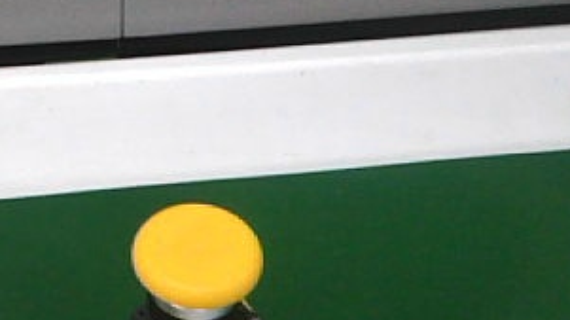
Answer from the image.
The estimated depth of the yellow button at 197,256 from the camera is 10.6 inches.
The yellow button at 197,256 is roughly 1.5 inches across.
